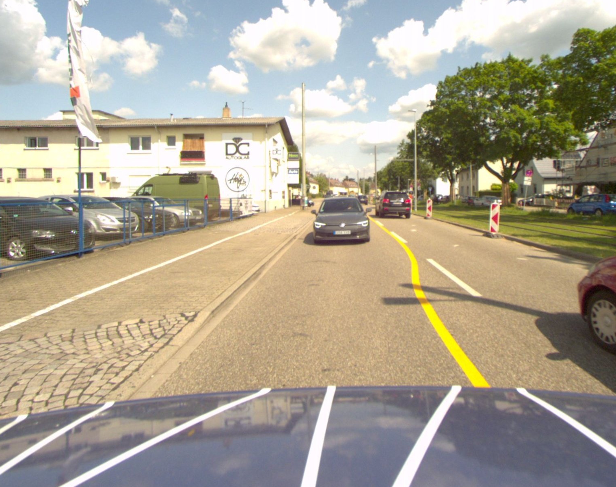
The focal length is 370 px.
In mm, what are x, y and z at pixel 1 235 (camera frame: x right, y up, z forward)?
(-5309, 173, 6865)

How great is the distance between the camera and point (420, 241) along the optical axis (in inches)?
480

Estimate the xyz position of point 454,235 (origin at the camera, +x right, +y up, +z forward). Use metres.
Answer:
(5.72, 0.32, 13.98)

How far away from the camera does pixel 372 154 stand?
62633 mm

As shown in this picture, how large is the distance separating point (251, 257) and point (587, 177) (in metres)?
47.1

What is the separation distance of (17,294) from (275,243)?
7.17m

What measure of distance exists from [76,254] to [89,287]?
3.05m

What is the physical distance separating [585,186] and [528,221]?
74.9 ft

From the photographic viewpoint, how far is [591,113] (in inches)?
674

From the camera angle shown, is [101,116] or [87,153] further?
[101,116]

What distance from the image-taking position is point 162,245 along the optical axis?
11.7 metres

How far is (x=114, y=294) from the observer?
6420mm

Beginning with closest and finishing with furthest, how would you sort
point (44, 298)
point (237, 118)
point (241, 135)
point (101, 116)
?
point (44, 298)
point (241, 135)
point (237, 118)
point (101, 116)

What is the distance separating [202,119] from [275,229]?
21988 millimetres

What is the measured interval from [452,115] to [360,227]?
25124 mm

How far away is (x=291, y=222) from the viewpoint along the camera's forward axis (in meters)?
21.6

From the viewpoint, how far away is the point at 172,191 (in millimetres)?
19421

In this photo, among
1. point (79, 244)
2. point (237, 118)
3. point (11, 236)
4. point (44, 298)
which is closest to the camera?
point (44, 298)

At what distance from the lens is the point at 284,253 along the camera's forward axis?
35.6ft

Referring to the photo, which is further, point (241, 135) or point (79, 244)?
point (241, 135)

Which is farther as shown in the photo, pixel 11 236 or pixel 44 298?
pixel 11 236

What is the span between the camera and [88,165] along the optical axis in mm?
31390

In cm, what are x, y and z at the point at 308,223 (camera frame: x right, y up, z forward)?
(13, 115, 2062)
